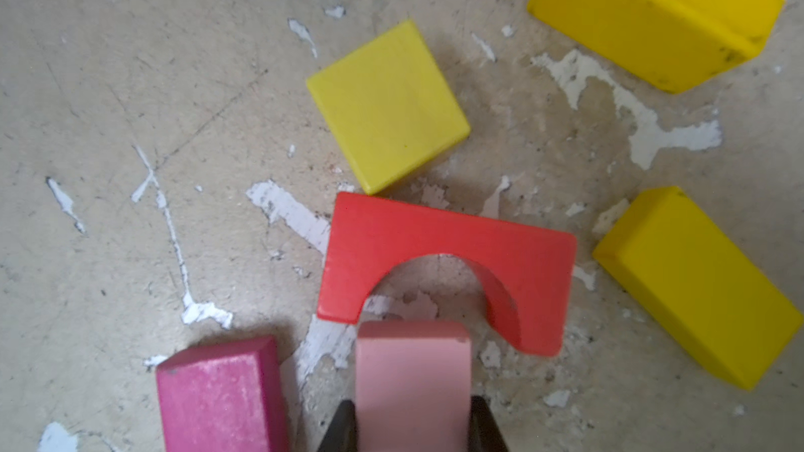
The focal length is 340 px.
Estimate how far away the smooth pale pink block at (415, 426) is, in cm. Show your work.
Real size: about 2.8 cm
Endpoints: (358, 426), (467, 426)
Size in the image = 467 - 358 = 109 px
Depth = focal length * real size / size in the image = 340 * 2.8 / 109 = 8.7 cm
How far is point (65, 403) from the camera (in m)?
0.11
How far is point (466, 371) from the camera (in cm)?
8.7
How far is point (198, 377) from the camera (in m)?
0.09
